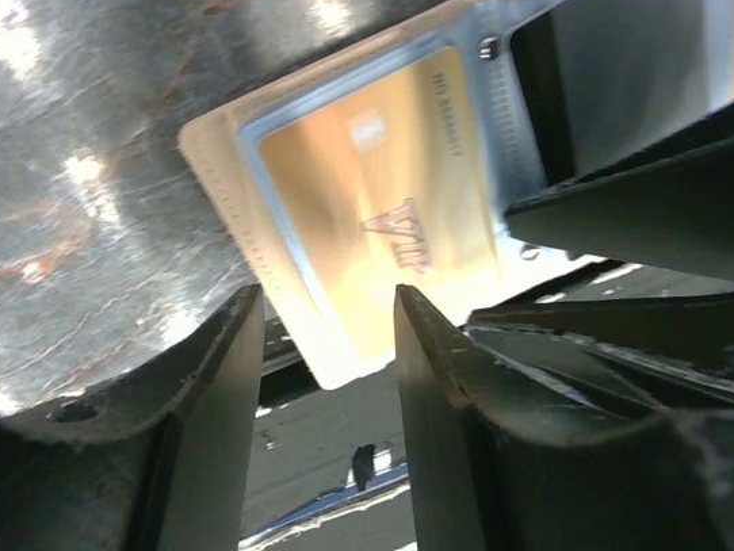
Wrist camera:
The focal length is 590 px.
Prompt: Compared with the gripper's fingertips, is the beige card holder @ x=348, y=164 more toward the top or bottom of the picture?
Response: The beige card holder @ x=348, y=164 is closer to the top edge than the gripper's fingertips.

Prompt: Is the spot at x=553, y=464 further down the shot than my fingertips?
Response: Yes.

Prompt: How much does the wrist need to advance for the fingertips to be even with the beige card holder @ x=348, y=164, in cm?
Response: 3.3 centimetres along the approach axis.

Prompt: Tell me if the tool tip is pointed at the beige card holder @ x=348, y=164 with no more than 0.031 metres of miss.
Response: Yes

